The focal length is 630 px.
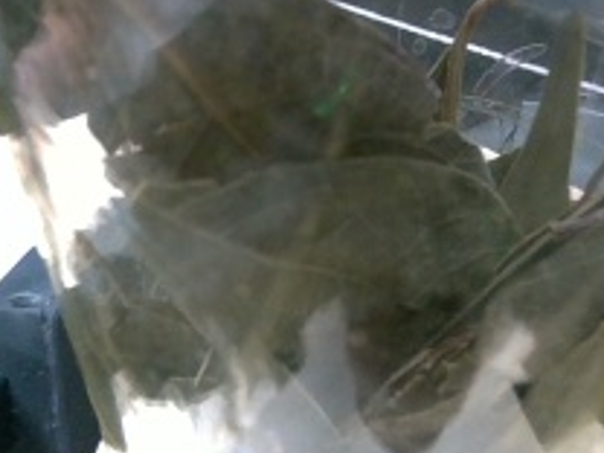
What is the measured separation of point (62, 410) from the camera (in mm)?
74

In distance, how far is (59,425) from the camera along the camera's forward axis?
0.074 metres

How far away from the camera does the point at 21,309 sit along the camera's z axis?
7.1 cm

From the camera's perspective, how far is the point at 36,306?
0.234ft

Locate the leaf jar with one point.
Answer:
(364, 204)
